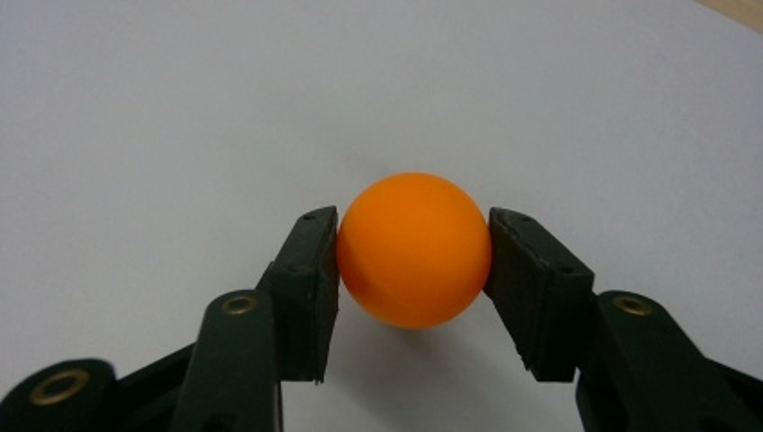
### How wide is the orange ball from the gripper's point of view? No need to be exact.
0.04 metres

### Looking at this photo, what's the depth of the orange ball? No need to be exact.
0.08 metres

